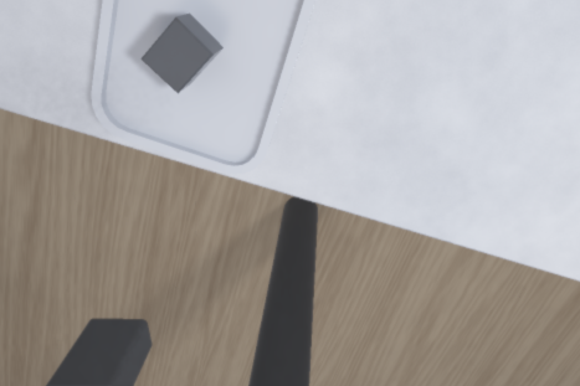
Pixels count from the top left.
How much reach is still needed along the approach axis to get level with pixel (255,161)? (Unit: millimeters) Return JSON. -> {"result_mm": 267}
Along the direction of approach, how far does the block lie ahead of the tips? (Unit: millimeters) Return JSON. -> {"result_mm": 241}
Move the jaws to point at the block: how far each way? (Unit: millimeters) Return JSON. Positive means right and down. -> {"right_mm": -100, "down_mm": -15}
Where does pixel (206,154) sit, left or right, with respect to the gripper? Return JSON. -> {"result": "left"}
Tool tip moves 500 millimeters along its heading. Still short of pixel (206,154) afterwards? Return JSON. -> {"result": false}
